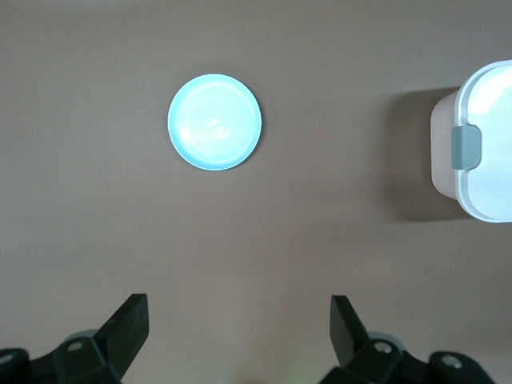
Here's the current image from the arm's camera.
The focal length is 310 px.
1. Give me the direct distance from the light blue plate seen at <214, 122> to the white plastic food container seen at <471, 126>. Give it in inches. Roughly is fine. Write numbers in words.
Seventeen inches
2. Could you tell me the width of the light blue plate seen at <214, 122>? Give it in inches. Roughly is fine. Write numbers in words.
Seven inches
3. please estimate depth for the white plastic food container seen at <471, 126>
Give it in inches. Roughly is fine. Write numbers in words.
Eighteen inches
